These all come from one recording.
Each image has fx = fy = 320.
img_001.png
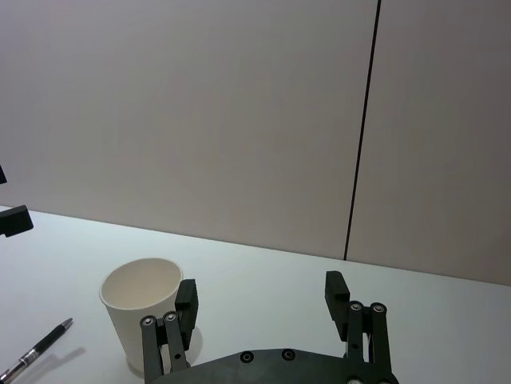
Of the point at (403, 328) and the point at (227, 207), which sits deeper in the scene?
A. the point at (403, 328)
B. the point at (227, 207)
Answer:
B
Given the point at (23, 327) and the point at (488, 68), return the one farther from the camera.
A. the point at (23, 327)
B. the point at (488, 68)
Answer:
A
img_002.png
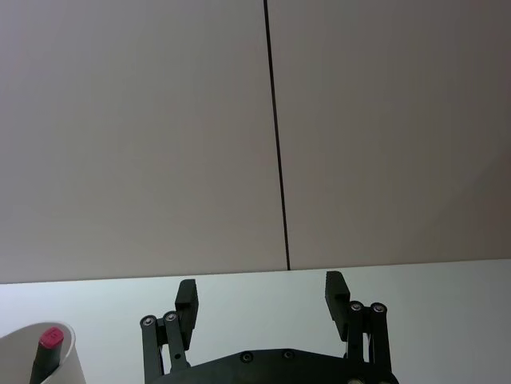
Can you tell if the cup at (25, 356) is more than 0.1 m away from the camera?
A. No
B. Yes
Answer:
B
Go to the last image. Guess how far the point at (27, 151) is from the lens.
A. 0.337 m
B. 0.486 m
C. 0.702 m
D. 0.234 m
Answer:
B
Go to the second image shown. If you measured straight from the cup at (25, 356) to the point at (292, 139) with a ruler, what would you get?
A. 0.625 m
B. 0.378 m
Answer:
B
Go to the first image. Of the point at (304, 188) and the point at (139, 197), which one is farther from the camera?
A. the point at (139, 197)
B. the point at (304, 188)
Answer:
A
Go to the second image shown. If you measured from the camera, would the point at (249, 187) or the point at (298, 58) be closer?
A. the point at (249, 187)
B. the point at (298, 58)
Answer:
B
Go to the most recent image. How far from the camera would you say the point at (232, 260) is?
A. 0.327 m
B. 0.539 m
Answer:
B
